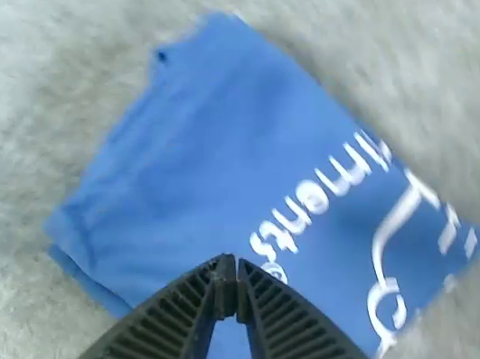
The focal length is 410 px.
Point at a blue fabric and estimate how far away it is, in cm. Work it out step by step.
Pixel: (236, 158)
Edges: (124, 117), (384, 350)
Span in the image = sqrt((384 - 124)^2 + (350 - 117)^2) = 349 px
Actual span: about 17.3 cm
Distance from the camera = focal length * actual span / span in the image = 410 * 17.3 / 349 = 20.3 cm
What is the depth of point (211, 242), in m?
0.206
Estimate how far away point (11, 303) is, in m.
0.218
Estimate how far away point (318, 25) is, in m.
0.197
